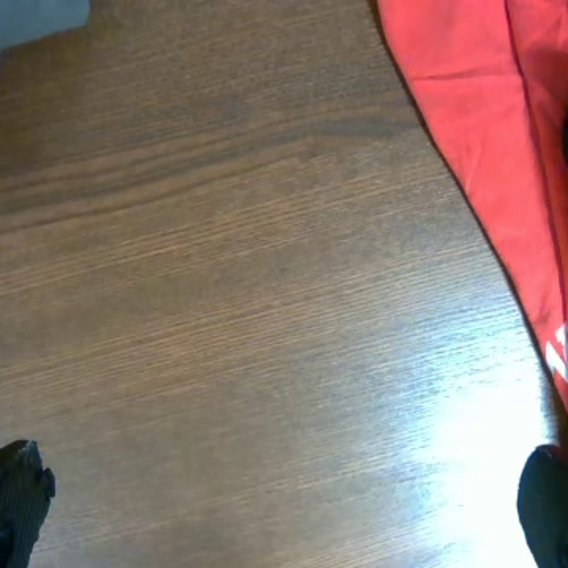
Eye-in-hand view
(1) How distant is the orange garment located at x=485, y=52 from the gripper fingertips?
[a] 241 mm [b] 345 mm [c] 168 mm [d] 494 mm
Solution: [a] 241 mm
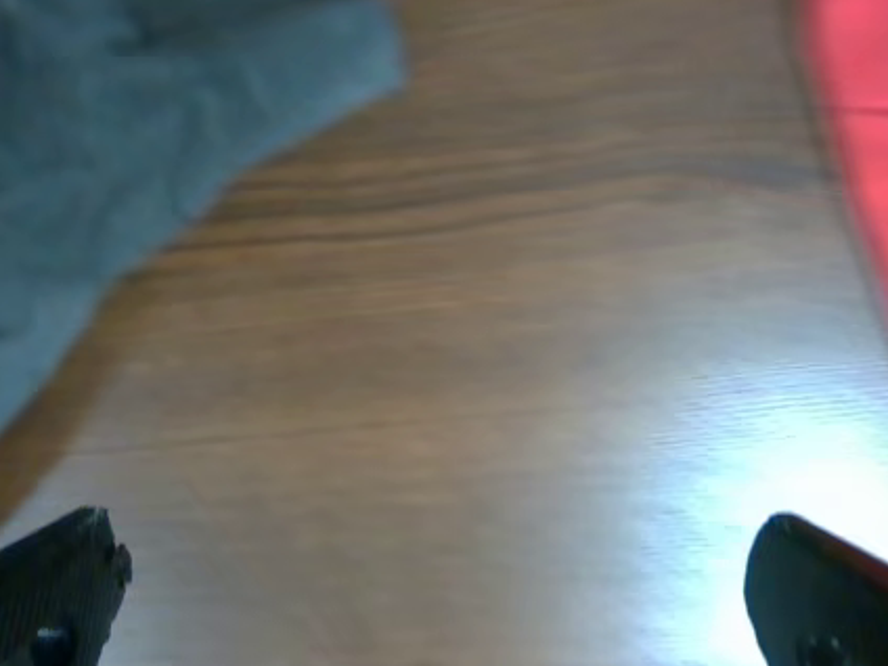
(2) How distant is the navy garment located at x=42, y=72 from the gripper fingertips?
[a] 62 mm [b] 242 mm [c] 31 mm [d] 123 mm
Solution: [b] 242 mm
